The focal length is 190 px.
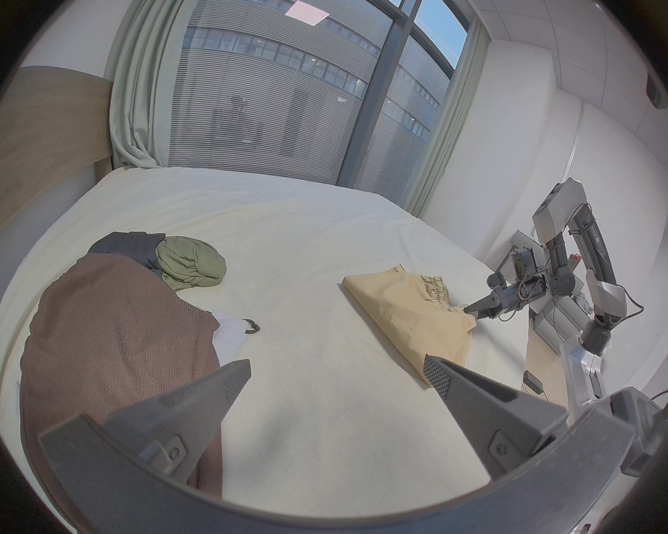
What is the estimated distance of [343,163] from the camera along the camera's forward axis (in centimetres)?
142.7

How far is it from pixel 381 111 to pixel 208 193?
4.688ft

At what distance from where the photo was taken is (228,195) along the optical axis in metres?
0.57

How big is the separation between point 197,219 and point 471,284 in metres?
0.90

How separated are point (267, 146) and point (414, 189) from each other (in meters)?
1.40

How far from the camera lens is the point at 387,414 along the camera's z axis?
0.19m

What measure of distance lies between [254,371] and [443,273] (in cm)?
62.0

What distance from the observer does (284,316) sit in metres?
0.27

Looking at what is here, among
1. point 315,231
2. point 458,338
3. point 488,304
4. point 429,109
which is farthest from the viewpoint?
point 429,109

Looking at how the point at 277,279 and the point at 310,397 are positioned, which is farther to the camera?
the point at 277,279

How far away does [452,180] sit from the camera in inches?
65.21

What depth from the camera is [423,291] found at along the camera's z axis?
1.307 ft

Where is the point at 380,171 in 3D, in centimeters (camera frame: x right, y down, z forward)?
(42.2, -87.3, 155.2)

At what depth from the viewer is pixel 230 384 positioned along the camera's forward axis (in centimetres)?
7.0

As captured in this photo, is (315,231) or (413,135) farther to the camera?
(413,135)

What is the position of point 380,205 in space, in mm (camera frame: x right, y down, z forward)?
(318, -419, 1205)

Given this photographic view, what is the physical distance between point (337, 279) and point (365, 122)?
4.644 feet

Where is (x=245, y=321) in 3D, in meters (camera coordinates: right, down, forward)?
(-0.124, 0.076, 0.238)

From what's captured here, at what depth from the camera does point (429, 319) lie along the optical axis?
0.28m

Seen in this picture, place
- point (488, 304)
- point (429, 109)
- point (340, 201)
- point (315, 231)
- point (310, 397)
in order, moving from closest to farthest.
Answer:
point (310, 397) → point (488, 304) → point (315, 231) → point (340, 201) → point (429, 109)

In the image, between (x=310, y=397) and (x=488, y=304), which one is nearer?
(x=310, y=397)

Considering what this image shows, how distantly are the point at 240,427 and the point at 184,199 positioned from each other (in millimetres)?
614

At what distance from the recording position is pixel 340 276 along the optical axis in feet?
1.31
